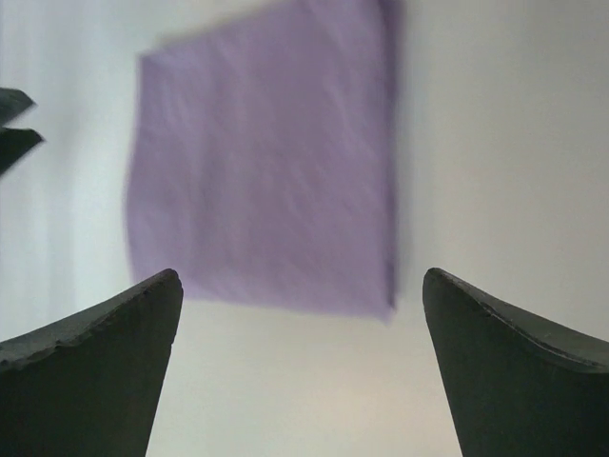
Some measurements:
* **the spot at (175, 133) distance to camera:** 40.2 cm.
* **the spot at (584, 185) distance to camera:** 21.4 cm.
* **the spot at (385, 336) distance to camera:** 27.6 cm.
